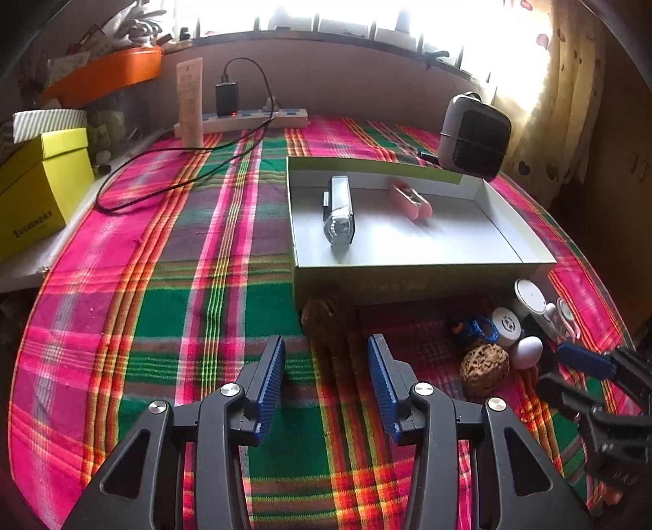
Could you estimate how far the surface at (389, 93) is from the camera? 50.6 cm
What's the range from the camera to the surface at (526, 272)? 16.1 cm
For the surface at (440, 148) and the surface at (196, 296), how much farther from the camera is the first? 17.7 cm
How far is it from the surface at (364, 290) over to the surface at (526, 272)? 14.7 cm
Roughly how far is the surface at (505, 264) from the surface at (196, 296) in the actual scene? 21.2 cm
